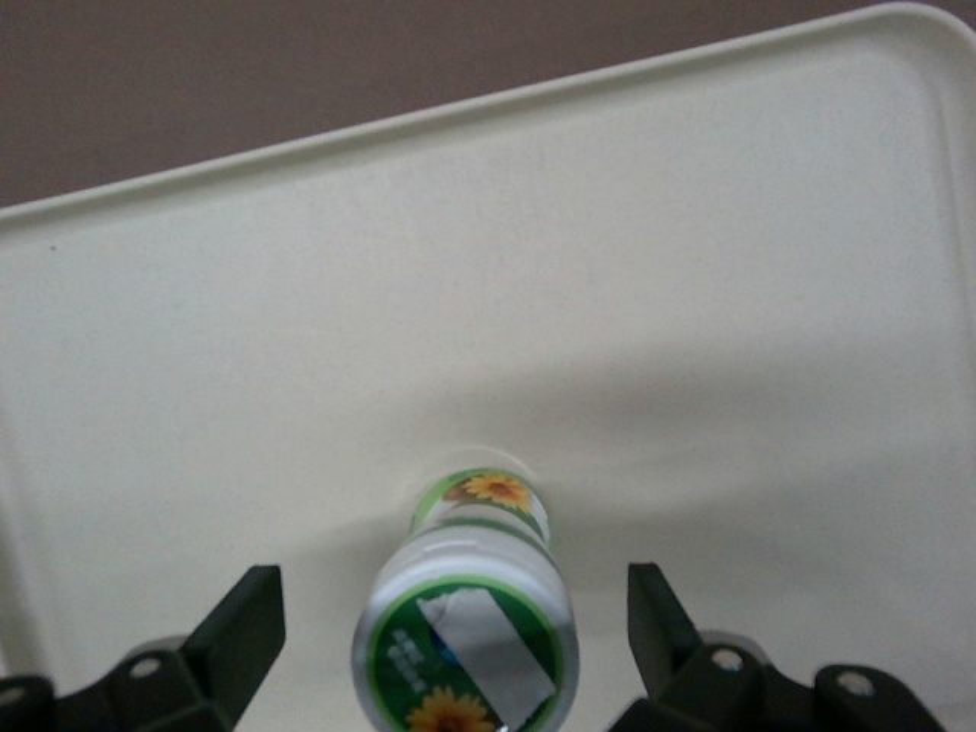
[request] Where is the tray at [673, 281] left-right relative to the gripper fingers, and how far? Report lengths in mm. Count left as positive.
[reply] -73
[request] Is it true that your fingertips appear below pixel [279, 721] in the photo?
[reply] no
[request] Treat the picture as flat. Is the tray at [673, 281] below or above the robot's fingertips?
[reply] above
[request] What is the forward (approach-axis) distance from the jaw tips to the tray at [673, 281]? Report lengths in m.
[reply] 0.07
